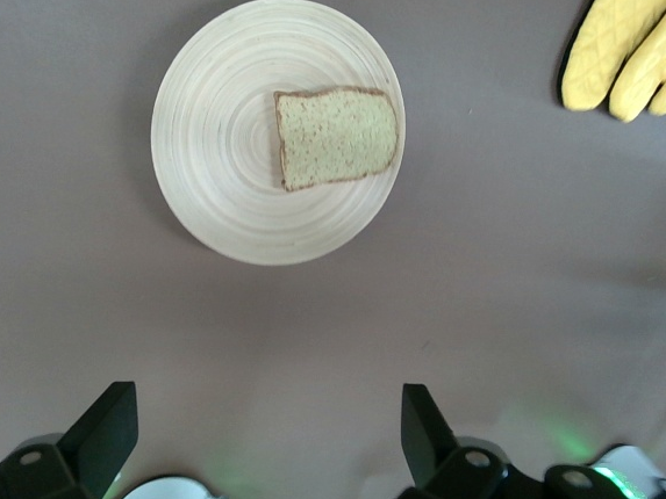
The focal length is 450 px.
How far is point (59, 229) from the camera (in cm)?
51.8
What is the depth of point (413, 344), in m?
0.746
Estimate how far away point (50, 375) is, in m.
0.576
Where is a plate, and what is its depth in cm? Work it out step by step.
Location: (224, 131)
Edge pixels: (151, 131), (405, 131)
Size in the image = 405 − 151 = 254 px
True size ≈ 29.4 cm
Depth = focal length × true size / size in the image = 450 × 29.4 / 254 = 52.1 cm
